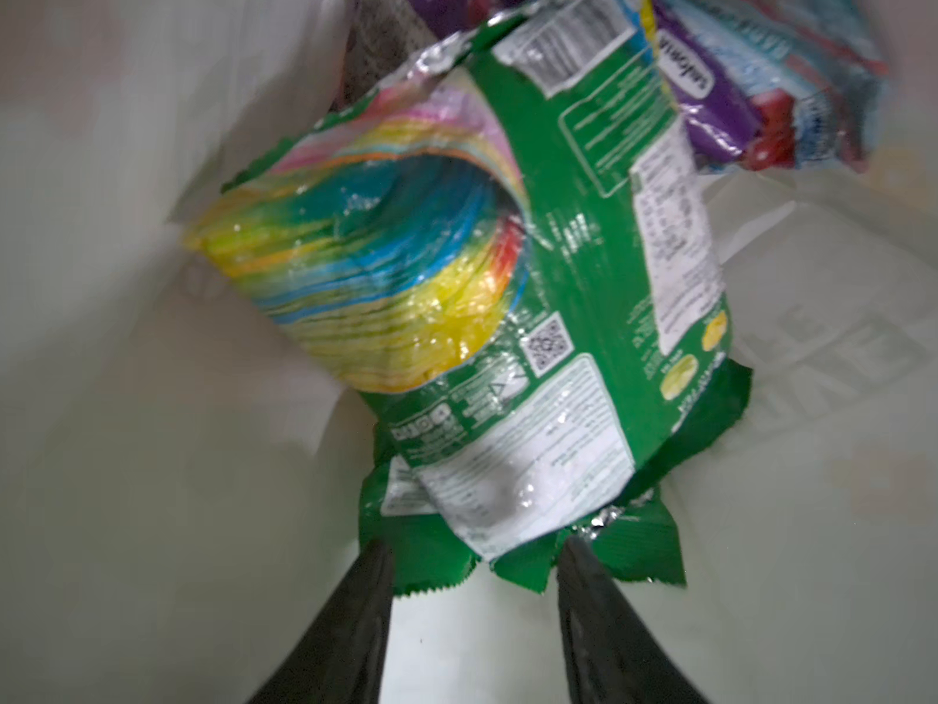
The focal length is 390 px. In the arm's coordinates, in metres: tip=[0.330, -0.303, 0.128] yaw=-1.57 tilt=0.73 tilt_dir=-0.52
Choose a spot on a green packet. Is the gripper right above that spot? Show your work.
Green packet: at (576, 292)
Spot straight below the gripper: (415, 515)
Error right in the picture ≈ 0.024 m
Error up in the picture ≈ 0.062 m
Picture right, in the arm's axes = (cos(yaw), sin(yaw)) = (cos(-1.57), sin(-1.57)) = (0.001, -1.000)
Picture up, in the arm's axes = (-sin(yaw), cos(yaw)) = (1.000, 0.001)
Move = error right × picture right + error up × picture up = 0.024 × (0.001, -1.000) + 0.062 × (1.000, 0.001) = (0.062, -0.024) m
New position = tip + move = (0.330, -0.303) + (0.062, -0.024) = (0.392, -0.327) m
Length of the move = √(0.062² + (-0.024)²) = 0.066 m
Lined up (within 0.02 m)? 0.066 ≥ 0.02, so no
